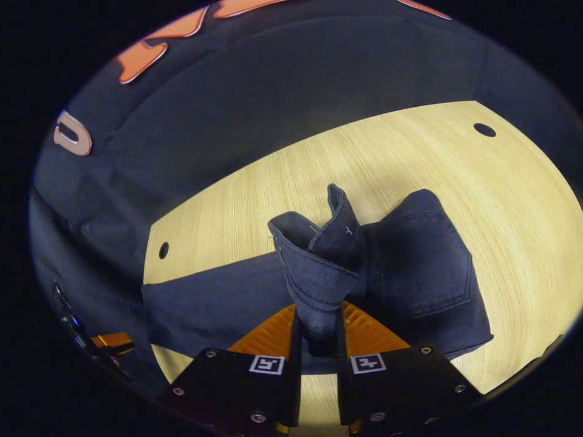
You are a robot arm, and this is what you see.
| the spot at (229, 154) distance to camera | 14.0 in |
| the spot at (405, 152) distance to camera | 10.1 in |
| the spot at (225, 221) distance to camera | 13.2 in |
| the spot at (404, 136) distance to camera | 10.6 in |
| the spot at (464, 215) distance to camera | 6.8 in |
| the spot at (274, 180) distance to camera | 13.2 in |
